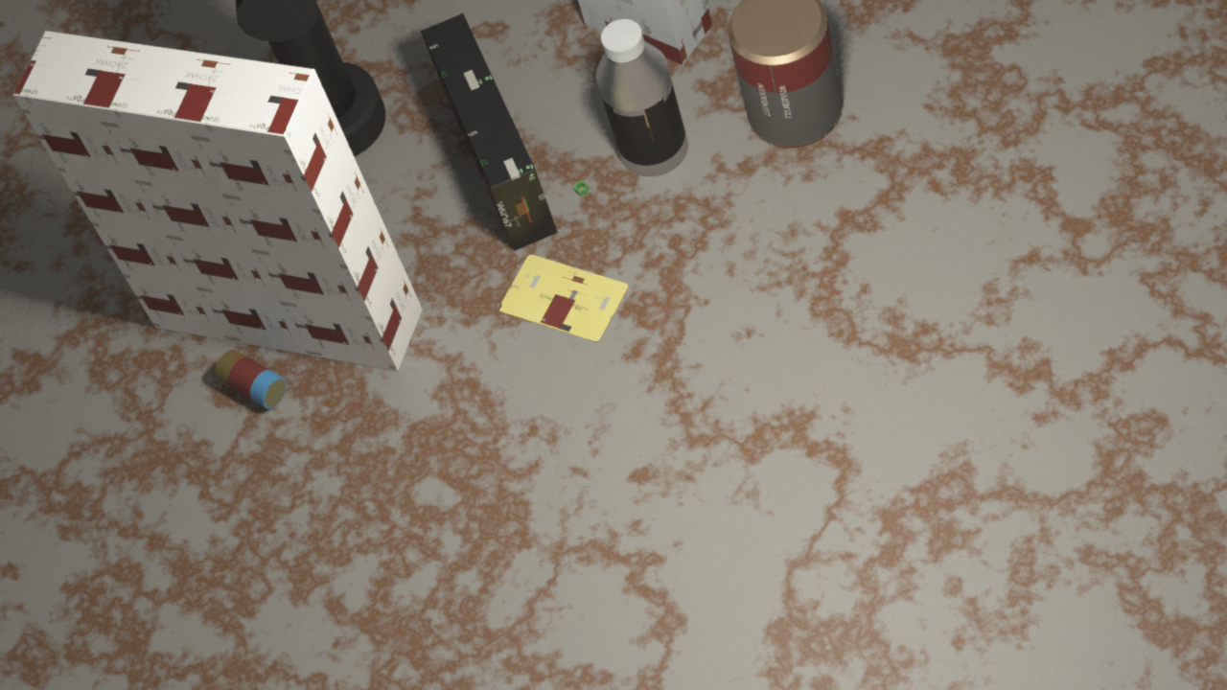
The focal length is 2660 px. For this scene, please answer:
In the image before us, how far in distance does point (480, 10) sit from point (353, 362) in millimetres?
340

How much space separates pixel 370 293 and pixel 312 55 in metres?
0.22

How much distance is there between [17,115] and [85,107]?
1.406ft

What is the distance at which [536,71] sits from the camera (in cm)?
211.8

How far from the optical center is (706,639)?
1827 millimetres

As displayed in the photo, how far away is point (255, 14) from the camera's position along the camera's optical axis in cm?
195.5

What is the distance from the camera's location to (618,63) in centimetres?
194.7

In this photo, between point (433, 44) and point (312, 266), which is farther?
point (433, 44)

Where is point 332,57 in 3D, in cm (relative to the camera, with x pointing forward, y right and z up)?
(203.9, -21.6, 22.0)

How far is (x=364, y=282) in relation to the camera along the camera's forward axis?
190.4 centimetres

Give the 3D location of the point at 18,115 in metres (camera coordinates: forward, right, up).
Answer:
(2.194, -0.491, 0.189)

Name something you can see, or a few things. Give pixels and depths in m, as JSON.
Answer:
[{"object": "box", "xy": [489, 131], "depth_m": 1.987}]

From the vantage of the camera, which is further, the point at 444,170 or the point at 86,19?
the point at 86,19

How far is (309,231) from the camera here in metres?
1.84

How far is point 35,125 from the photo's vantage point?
6.006ft

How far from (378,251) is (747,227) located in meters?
0.28

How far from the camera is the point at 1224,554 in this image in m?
1.79
